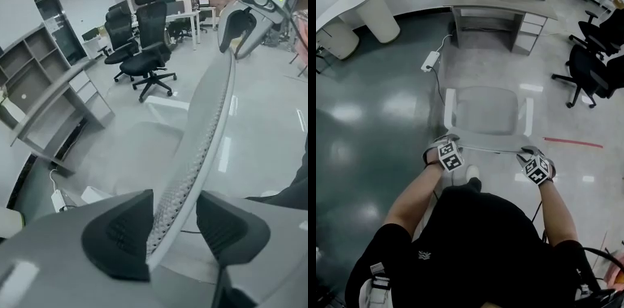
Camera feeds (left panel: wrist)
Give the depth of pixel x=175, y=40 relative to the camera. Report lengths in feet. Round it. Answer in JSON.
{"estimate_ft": 7}
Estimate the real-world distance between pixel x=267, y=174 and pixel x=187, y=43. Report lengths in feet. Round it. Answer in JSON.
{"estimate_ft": 11}
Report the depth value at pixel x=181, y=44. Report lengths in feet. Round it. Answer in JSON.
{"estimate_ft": 7}
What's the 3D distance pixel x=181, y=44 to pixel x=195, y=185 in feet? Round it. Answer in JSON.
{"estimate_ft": 11}
